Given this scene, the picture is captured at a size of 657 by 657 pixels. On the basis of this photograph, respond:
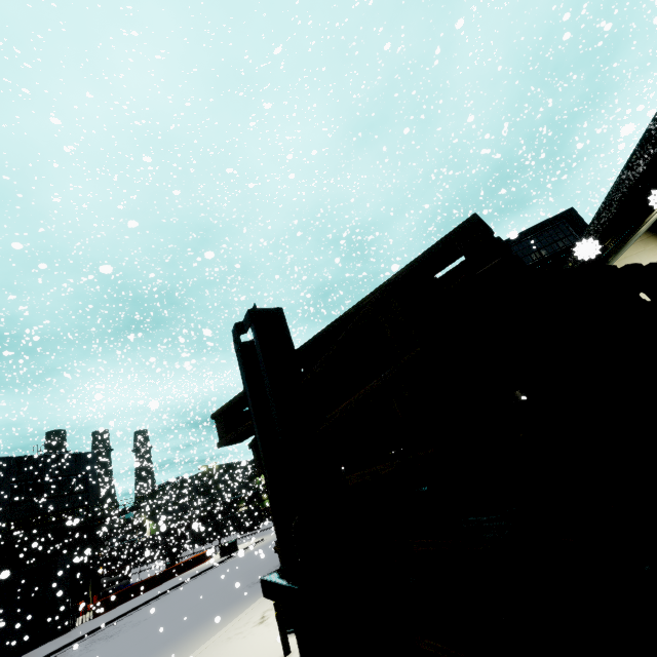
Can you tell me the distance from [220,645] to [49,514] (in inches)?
1283

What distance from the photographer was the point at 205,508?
7631 centimetres

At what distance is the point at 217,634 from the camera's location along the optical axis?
11891 mm

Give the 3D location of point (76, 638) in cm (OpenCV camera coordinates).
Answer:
(-1558, 1914, 2031)

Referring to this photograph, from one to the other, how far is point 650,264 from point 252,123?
27.9 feet

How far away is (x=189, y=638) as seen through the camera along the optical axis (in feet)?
45.1

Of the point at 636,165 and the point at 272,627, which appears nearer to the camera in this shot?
the point at 636,165

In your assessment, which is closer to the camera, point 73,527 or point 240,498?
point 73,527

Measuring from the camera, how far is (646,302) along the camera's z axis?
133 centimetres

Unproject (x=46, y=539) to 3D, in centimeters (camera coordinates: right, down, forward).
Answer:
(-2666, 1996, 3108)

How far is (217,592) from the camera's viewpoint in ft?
66.4

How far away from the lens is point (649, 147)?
9.64 feet

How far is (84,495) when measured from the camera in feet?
117

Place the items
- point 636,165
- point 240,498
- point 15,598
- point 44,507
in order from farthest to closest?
point 240,498
point 44,507
point 15,598
point 636,165

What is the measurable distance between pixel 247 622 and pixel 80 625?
2257 centimetres

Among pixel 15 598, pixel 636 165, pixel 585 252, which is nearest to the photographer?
pixel 585 252

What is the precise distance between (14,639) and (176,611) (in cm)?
1215

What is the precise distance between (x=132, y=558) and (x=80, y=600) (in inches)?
2221

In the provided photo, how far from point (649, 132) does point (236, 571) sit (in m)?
31.8

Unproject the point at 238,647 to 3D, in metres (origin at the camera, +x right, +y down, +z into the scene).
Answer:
(-2.80, 9.95, 10.25)

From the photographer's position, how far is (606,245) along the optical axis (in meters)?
4.85

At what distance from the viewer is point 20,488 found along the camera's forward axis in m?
31.1

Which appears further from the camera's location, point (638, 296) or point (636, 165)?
point (636, 165)
